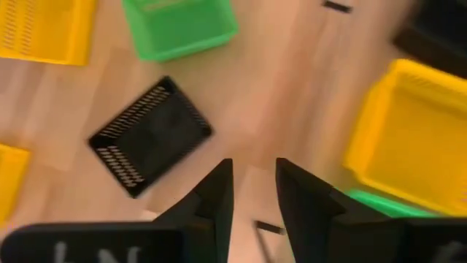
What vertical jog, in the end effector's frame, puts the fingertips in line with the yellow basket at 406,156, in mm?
The TCP, moving up or down in gripper coordinates to center on the yellow basket at 406,156, needs to go 58 mm down.
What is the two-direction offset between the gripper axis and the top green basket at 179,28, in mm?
It's 108 mm left and 78 mm up in the gripper's frame.
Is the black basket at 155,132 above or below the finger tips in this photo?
In the photo, the black basket at 155,132 is above the finger tips.
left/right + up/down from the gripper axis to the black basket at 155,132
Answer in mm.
The alignment correction needed for the black basket at 155,132 in the gripper's own frame is 146 mm left and 89 mm down.
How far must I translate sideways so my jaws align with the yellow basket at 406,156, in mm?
172 mm right.
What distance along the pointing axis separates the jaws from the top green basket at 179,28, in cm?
Approx. 35.0 cm.
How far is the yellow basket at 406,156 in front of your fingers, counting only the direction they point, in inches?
About 5.0 in along the axis.
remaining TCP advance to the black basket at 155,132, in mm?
276 mm in the pointing direction.
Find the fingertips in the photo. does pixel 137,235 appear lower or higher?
In the photo, pixel 137,235 appears lower than the fingertips.
